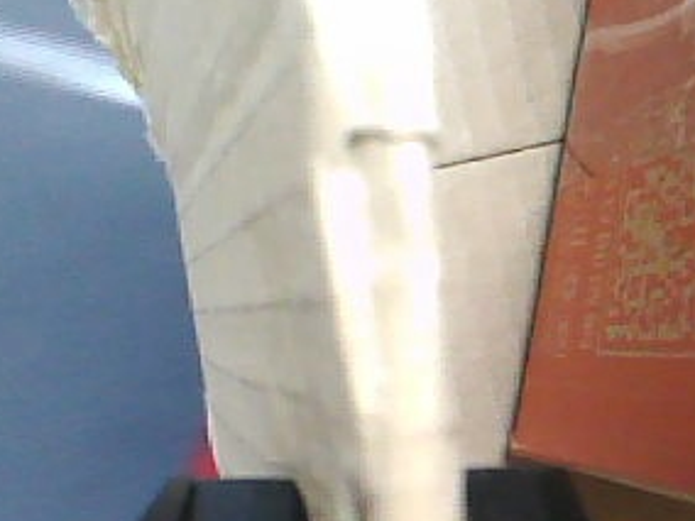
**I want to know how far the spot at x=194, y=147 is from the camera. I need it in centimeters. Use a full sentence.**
The spot at x=194, y=147 is at a depth of 13 cm.

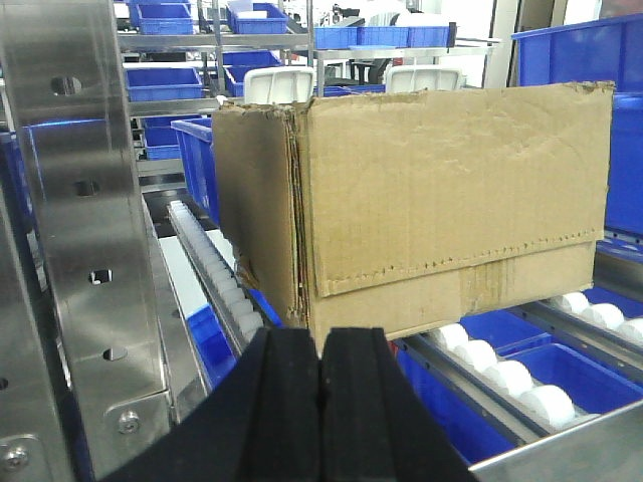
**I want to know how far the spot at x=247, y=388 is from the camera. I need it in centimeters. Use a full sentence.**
The spot at x=247, y=388 is at a depth of 9 cm.

